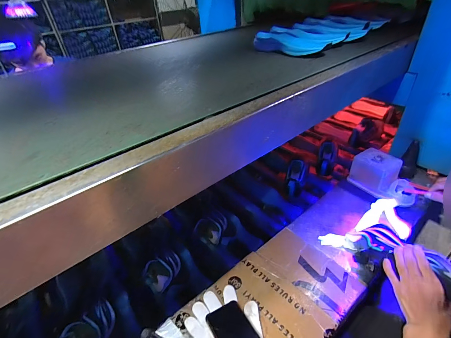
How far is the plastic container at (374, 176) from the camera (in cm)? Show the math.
Edge pixels: (352, 160), (398, 178)
True size ≈ 16.7 cm
Size in pixels = √((398 - 352)² + (178 - 160)²) = 49 px
Focal length ≈ 250 px
Distance = focal length · true size / size in pixels = 250 · 16.7 / 49 = 85.2 cm
